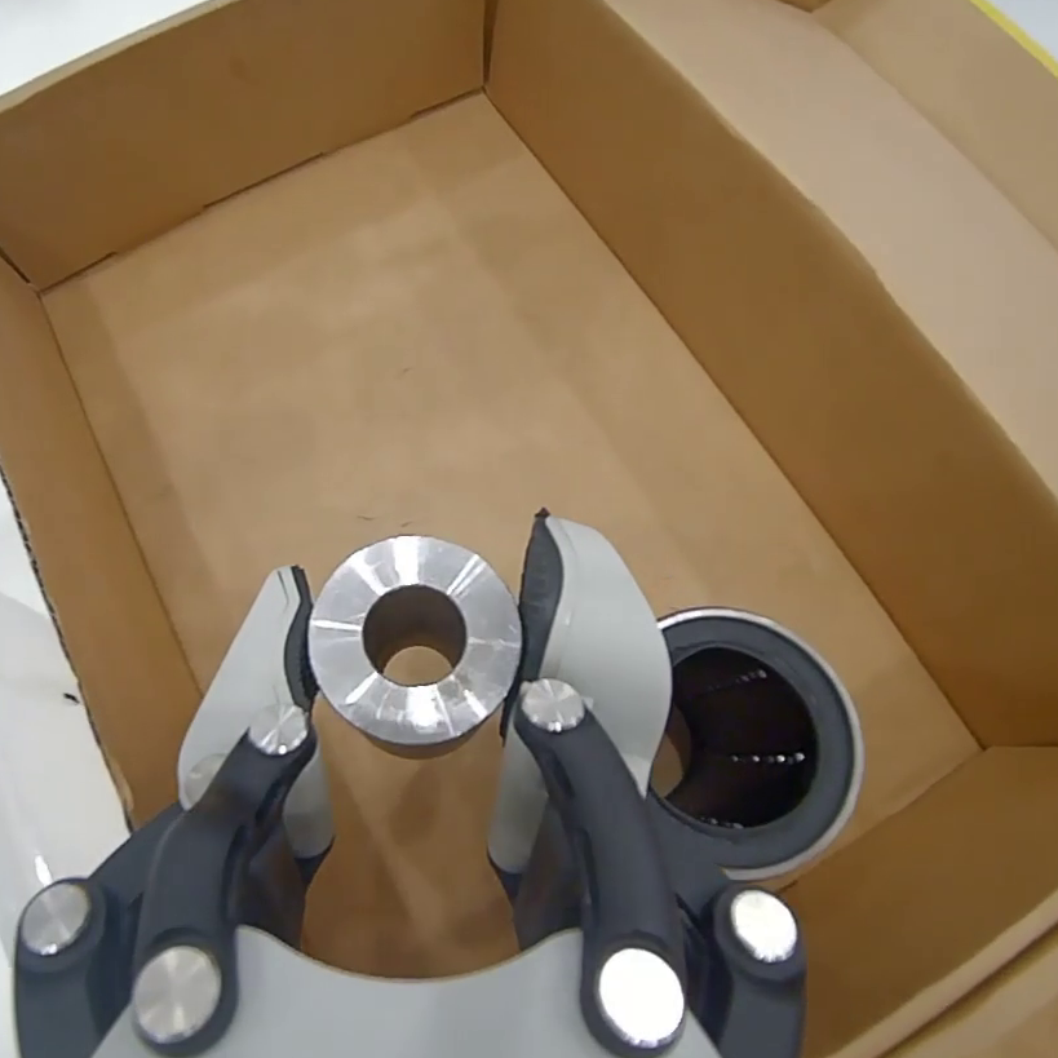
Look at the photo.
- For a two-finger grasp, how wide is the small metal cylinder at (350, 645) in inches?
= 1.5
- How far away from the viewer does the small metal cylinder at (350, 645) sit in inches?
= 4.2
